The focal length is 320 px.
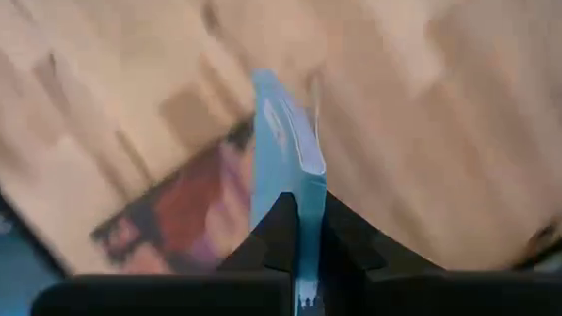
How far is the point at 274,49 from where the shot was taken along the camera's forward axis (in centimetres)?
31.2

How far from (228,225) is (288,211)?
0.873 feet

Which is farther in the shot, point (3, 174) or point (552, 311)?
point (3, 174)

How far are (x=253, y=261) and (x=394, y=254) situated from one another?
0.091 ft

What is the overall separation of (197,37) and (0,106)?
0.698 feet

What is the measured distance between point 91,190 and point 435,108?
368 mm

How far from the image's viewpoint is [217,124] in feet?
1.068

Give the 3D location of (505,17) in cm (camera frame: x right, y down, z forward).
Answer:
(21.9, -13.7, 31.0)

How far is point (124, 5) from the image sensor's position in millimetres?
301

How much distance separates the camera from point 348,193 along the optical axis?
339 mm

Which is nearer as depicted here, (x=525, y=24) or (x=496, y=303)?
(x=496, y=303)

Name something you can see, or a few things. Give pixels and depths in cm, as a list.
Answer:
- book (297, 196): 9.4 cm

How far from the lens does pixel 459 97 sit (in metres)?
0.325

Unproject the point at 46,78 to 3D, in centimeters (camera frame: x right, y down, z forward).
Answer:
(-23.4, -8.0, 31.3)

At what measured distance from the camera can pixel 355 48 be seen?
313 mm

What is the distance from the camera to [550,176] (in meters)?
0.344

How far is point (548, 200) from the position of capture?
35.0 centimetres
